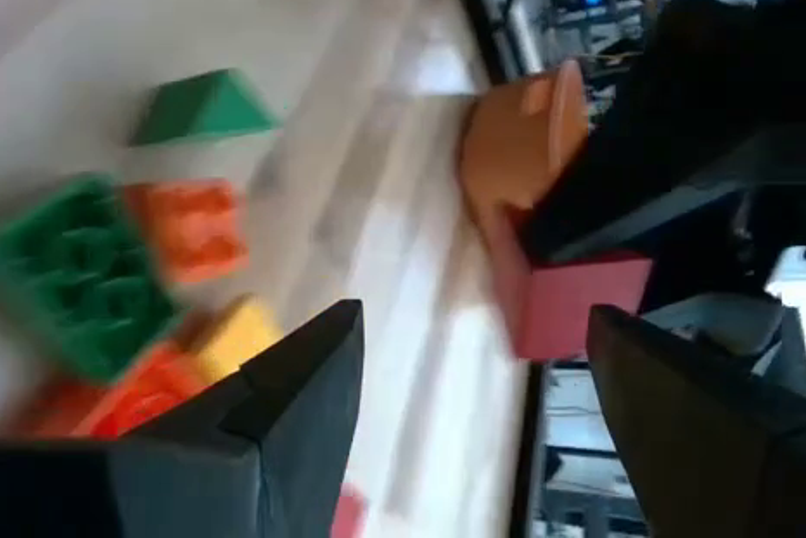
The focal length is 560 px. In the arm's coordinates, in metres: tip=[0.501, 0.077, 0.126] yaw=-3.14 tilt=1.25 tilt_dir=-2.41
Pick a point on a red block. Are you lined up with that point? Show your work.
Red block: at (547, 296)
Where the gripper would land if it went straight down: (120, 349)
Offset right in the image ≈ 0.029 m
Offset up in the image ≈ 0.011 m
Image right, in the arm's axes = (cos(yaw), sin(yaw)) = (cos(-3.14), sin(-3.14)) = (-1.000, -0.002)
Image up, in the arm's axes = (-sin(yaw), cos(yaw)) = (0.002, -1.000)
Move = offset right × image right + offset up × image up = 0.029 × (-1.000, -0.002) + 0.011 × (0.002, -1.000) = (-0.029, -0.011) m
Goal = tip + move = (0.501, 0.077) + (-0.029, -0.011) = (0.472, 0.066) m
Distance to move = √((-0.029)² + (-0.011)²) = 0.031 m
Lined up (within 0.02 m)? 0.031 ≥ 0.02, so no
